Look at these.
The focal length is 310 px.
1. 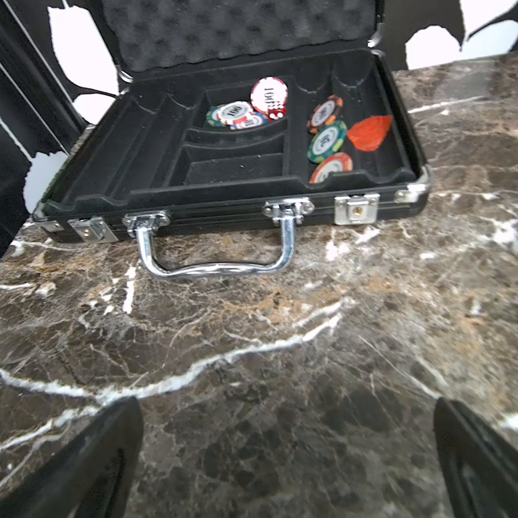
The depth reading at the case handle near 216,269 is 209 mm.
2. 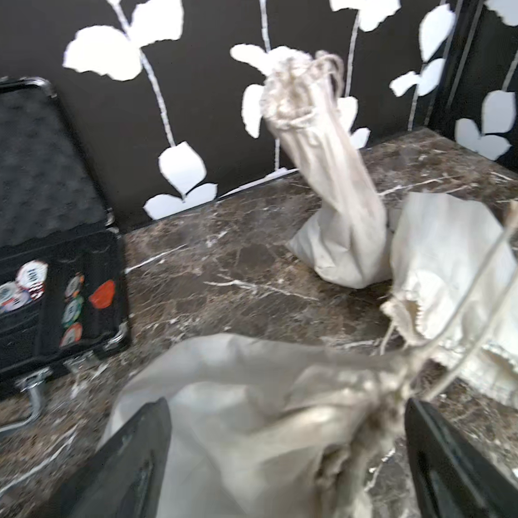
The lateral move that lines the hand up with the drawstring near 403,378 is 44 mm right.
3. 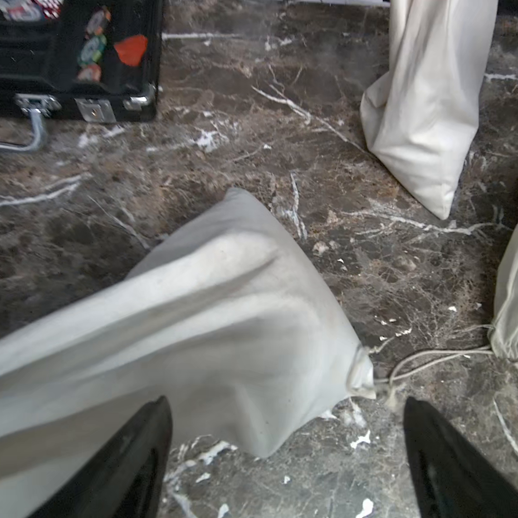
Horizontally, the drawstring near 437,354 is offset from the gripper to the right.
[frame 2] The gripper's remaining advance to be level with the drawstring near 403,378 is 17 mm.
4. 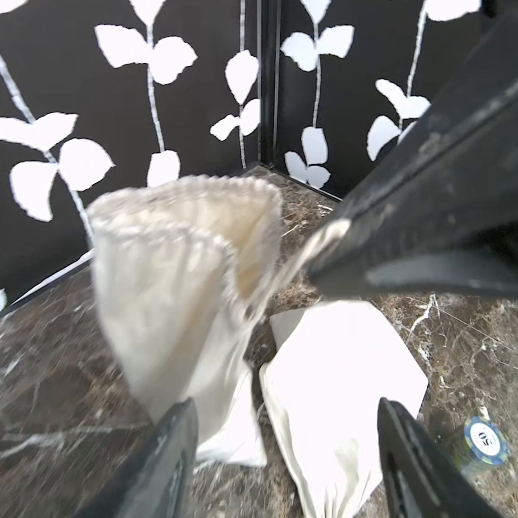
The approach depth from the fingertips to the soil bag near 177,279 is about 85 mm.
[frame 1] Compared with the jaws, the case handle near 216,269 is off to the left.
